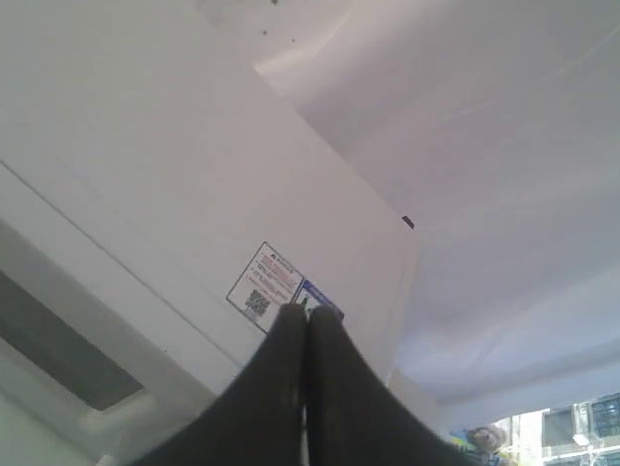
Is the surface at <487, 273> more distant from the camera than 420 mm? Yes.
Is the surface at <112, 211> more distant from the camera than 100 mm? Yes.
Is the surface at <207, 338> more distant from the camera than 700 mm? No.
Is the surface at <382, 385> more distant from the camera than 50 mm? Yes.
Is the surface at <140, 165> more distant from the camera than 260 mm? Yes.
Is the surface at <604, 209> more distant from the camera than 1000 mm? No.
